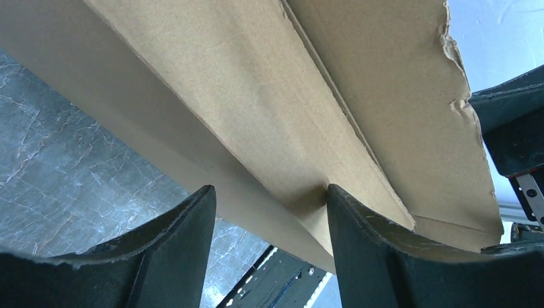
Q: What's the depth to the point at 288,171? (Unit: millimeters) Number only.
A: 133
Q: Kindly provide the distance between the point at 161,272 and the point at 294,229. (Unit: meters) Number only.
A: 0.089
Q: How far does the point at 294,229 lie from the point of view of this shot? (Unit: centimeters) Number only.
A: 15.4
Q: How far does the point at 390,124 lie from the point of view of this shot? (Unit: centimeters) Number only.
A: 14.4
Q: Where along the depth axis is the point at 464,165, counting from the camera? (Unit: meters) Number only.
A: 0.141
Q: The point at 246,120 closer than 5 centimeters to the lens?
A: no
